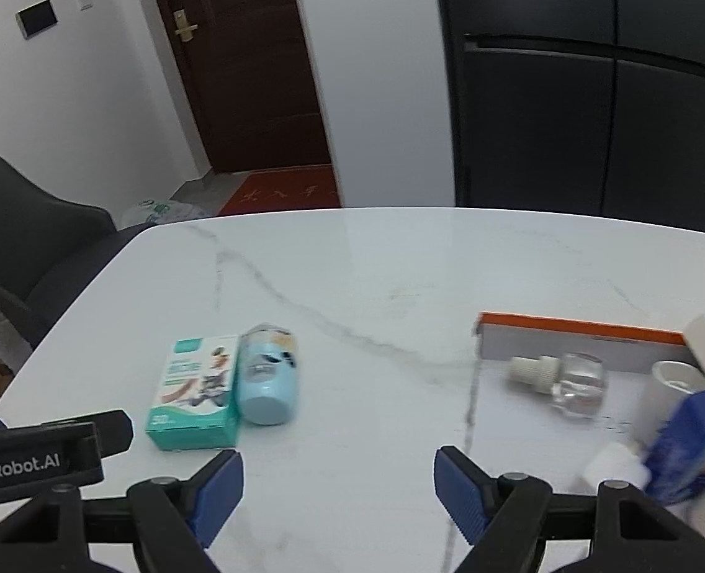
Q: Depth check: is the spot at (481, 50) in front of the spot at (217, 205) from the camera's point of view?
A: yes
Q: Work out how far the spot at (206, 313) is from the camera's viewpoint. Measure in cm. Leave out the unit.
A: 47.3
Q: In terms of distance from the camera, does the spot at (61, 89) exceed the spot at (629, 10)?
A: yes
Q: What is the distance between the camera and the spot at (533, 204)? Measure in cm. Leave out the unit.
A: 130.8
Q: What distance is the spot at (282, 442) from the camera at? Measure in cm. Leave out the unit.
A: 33.4
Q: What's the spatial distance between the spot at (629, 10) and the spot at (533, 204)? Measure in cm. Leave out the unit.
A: 66.5
